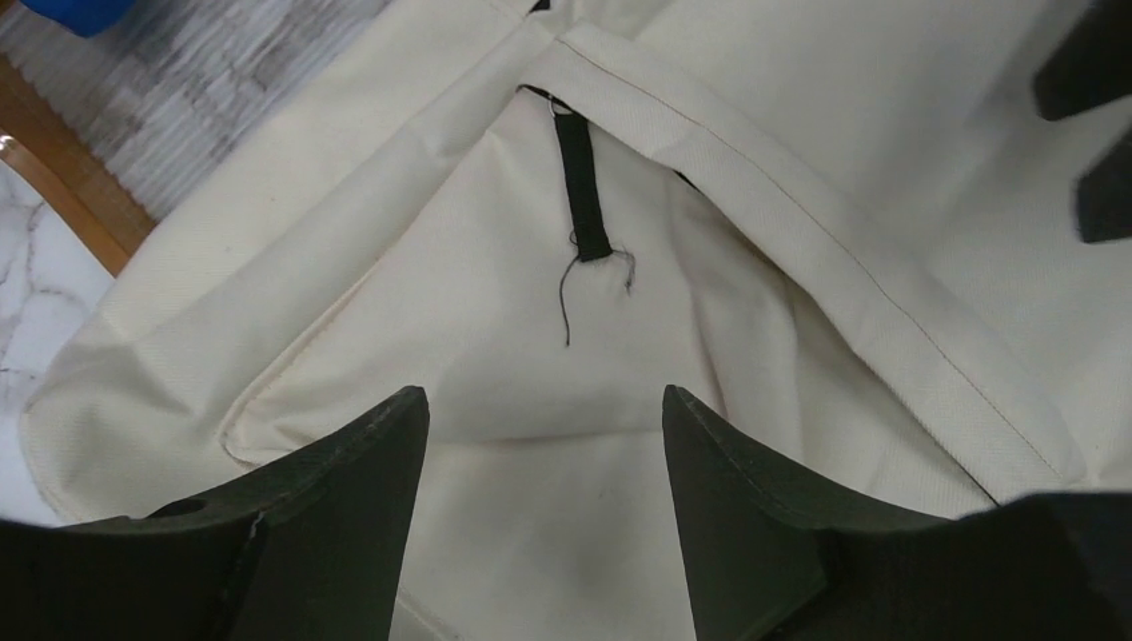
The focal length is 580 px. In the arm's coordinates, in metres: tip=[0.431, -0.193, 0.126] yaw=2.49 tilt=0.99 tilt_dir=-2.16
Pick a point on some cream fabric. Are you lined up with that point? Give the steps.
Cream fabric: pixel (875, 299)
Where the gripper would land, going straight down: (557, 399)
Offset right in the picture ≈ 0.098 m
Offset up in the picture ≈ 0.030 m
Picture right, in the arm's axes = (cos(yaw), sin(yaw)) = (cos(2.49), sin(2.49)) = (-0.795, 0.606)
Picture up, in the arm's axes = (-sin(yaw), cos(yaw)) = (-0.606, -0.795)
Move = offset right × picture right + offset up × picture up = 0.098 × (-0.795, 0.606) + 0.030 × (-0.606, -0.795) = (-0.096, 0.036) m
Target = tip + move = (0.431, -0.193) + (-0.096, 0.036) = (0.335, -0.157) m
Distance to move = √((-0.096)² + 0.036²) = 0.103 m
Lined up (within 0.02 m)? 0.103 ≥ 0.02, so no
